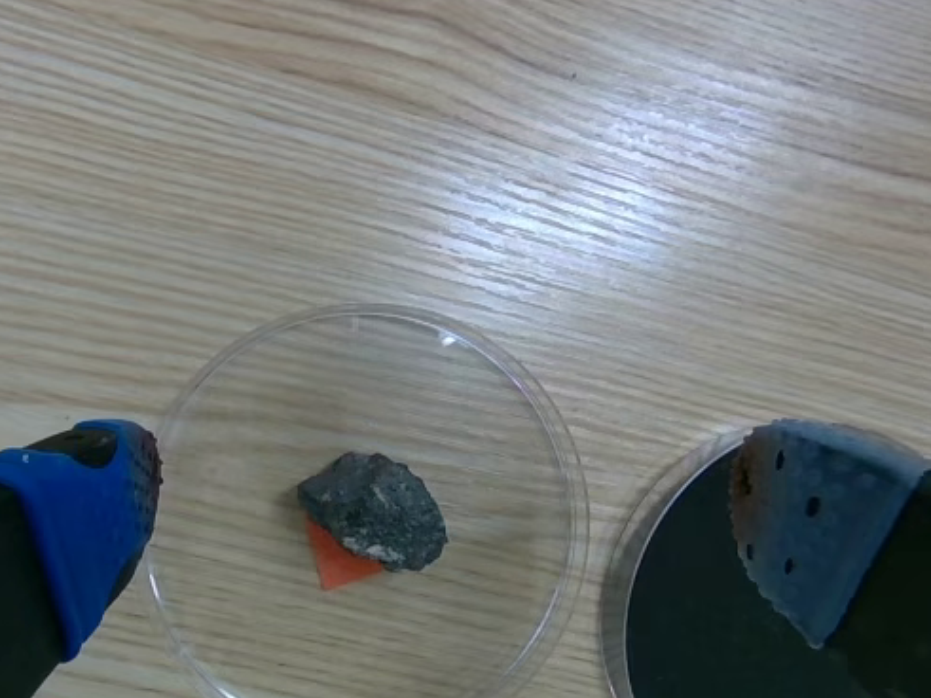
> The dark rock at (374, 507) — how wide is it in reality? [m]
0.029 meters
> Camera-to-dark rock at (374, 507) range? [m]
0.153 meters
